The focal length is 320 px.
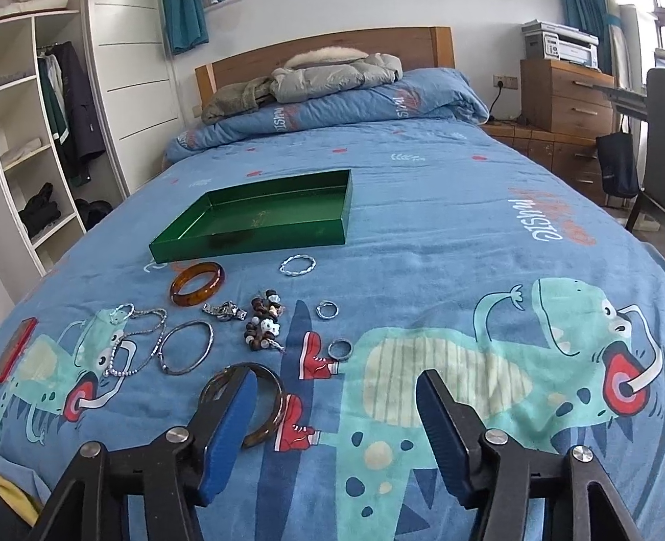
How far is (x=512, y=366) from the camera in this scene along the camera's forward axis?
21.1 centimetres

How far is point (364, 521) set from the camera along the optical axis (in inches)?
5.66

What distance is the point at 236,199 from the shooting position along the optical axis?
1.960ft

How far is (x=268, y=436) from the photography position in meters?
0.197

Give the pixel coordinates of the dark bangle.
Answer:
(277, 402)

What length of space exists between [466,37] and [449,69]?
0.357 metres

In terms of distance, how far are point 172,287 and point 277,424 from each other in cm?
24.3

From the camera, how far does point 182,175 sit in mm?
1004

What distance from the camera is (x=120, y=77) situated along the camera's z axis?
3.961 ft

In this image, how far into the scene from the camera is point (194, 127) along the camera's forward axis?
4.547ft

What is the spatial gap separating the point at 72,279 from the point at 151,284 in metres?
0.299

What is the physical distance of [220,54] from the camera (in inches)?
62.25

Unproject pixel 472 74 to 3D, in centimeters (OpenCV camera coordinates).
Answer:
(83.0, -119.7, 150.0)

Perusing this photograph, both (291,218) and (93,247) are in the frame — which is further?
(93,247)

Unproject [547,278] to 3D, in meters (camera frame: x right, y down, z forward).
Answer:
(0.224, 0.005, 0.274)

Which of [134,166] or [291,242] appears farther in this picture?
[134,166]

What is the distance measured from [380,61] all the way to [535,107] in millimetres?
948

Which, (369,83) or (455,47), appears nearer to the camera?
(369,83)
